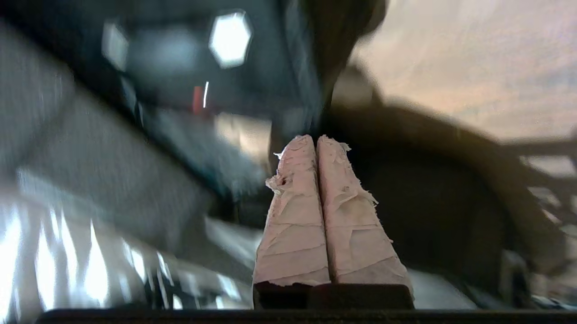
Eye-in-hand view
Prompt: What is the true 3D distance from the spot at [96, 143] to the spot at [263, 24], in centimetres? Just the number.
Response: 58.4

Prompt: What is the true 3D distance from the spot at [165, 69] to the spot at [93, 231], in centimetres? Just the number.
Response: 49.6

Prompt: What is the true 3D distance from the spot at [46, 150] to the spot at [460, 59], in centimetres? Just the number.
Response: 74.1

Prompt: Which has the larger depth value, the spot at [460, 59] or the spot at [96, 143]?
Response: spot at [96, 143]

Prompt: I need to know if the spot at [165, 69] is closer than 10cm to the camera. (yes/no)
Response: no

